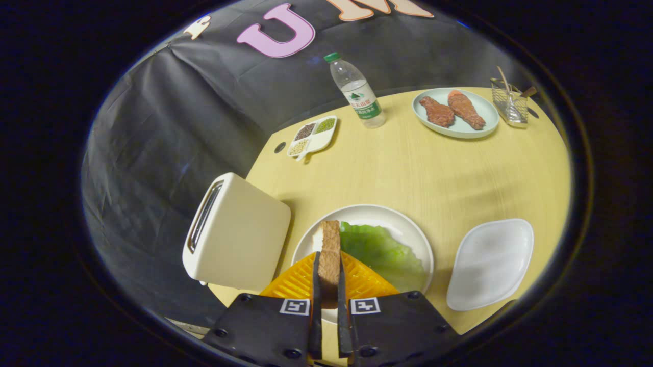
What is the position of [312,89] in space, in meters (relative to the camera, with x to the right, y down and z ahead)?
(-0.070, -0.438, 0.524)

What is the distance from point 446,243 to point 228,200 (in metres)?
0.317

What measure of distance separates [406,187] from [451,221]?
9.6 cm

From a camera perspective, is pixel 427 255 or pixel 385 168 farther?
pixel 385 168

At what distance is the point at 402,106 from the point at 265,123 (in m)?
0.634

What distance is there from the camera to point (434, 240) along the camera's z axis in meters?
0.184

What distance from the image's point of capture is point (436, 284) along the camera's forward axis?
0.148 meters

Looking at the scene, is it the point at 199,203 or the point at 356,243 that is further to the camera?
the point at 199,203

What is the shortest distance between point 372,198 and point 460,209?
0.144m

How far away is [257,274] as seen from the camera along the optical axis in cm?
24.1

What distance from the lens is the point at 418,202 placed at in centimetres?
22.3

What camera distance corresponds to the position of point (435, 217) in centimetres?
19.6

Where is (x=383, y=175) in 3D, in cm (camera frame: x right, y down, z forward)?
(9.3, -2.9, 28.1)

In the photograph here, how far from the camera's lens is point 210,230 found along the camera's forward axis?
7.38 inches

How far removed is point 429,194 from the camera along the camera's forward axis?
218 millimetres

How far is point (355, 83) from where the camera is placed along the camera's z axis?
0.272m

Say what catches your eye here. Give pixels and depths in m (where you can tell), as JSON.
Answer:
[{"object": "white tray", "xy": [492, 262]}, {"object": "white round plate", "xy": [403, 224], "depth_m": 0.205}, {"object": "wooden table", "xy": [433, 173], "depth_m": 0.232}, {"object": "pale blue oval plate", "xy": [484, 114]}, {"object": "cream toaster", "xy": [237, 234], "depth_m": 0.225}, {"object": "leafy greens", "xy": [382, 252], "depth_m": 0.188}]

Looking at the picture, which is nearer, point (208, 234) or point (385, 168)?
point (208, 234)
